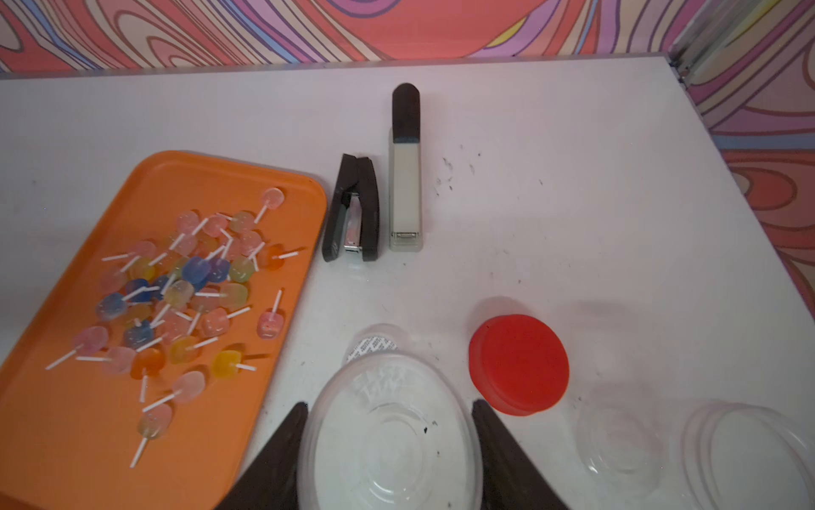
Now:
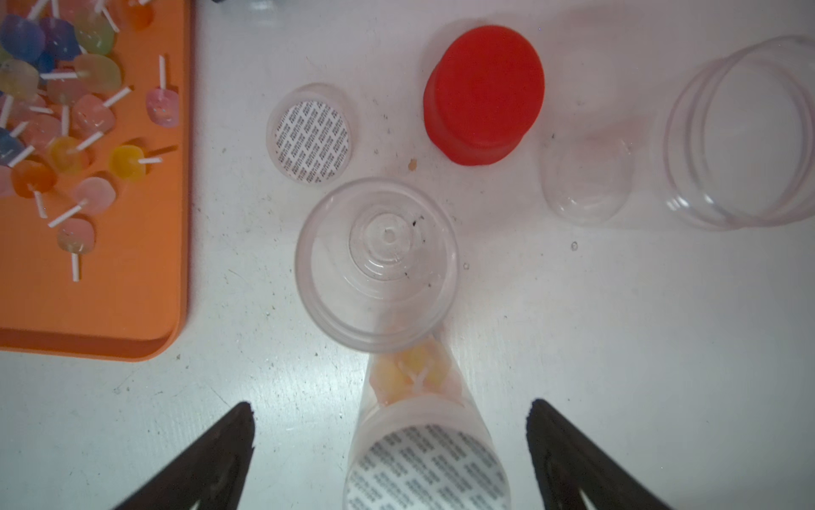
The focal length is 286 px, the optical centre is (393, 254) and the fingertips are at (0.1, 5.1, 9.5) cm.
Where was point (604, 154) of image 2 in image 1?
[631, 428]
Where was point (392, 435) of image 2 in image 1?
out of view
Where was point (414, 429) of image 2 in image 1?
out of view
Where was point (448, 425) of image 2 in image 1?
out of view
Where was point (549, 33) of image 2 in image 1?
[566, 316]
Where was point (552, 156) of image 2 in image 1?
[582, 417]
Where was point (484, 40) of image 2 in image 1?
[519, 326]
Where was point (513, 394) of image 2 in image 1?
out of view
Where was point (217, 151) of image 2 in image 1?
[297, 363]
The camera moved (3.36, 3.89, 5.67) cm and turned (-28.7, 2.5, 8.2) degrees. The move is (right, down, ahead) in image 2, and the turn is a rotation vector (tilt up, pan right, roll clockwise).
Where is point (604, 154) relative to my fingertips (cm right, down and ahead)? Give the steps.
In image 1: (631, 428)
Lens distortion: small, but non-square pixels can throw off triangulation
Depth by eye: about 19.7 cm
Right of the camera: about 14.6 cm
Down from the camera: about -6.4 cm
Offset = (right, down, depth) - fingertips = (14.6, -6.4, 19.7) - (0.1, 5.1, 9.5) = (14.5, -11.5, 10.2) cm
Between the fingers? no
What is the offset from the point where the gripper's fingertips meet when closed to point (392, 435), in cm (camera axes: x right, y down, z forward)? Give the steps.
In image 1: out of view, so can't triangulate
Depth by eye: about 9.0 cm
Right of the camera: about 0.0 cm
Down from the camera: about 5.3 cm
Offset = (right, down, depth) - fingertips = (0.0, 5.3, 9.0) - (0.1, 5.1, 9.5) = (-0.1, 0.2, -0.5) cm
Between the fingers? yes
